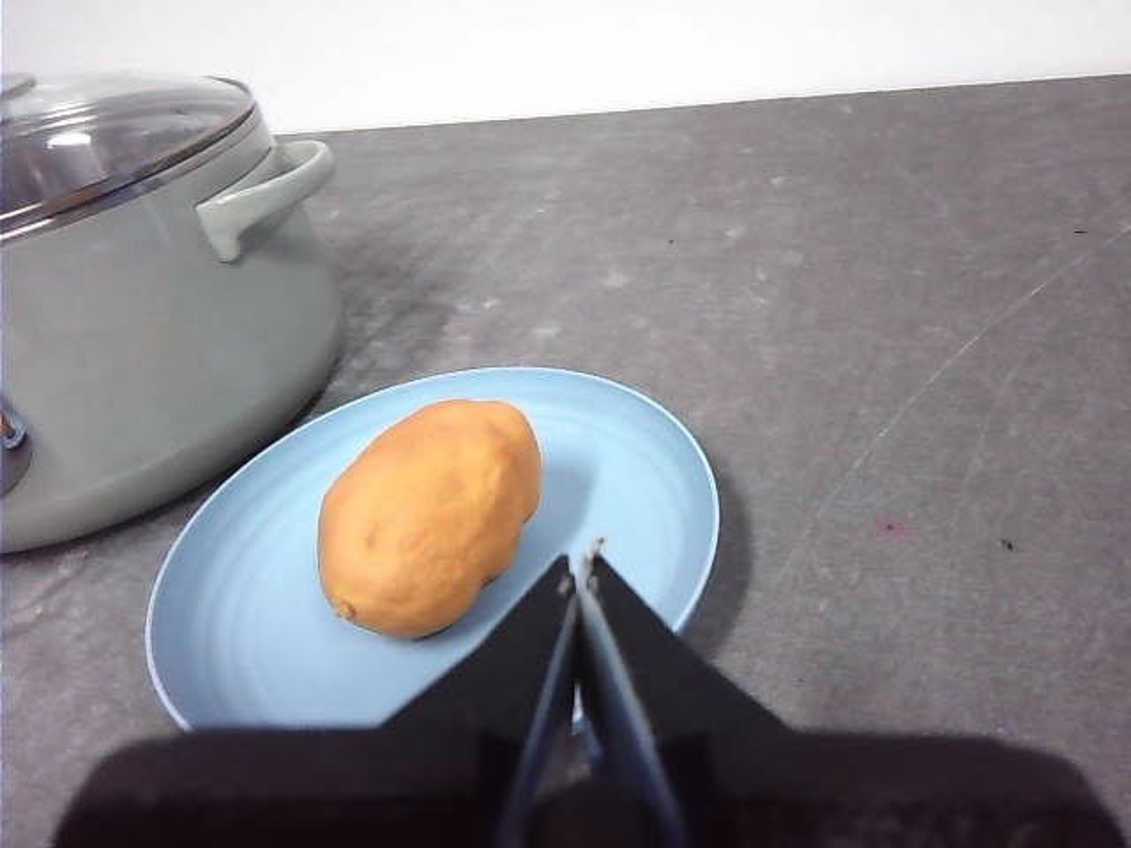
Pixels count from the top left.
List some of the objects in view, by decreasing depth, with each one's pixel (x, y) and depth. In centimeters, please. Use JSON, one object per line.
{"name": "gray cooking pot", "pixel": [170, 302], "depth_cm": 30.9}
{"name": "light blue plate", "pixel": [241, 631], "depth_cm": 28.1}

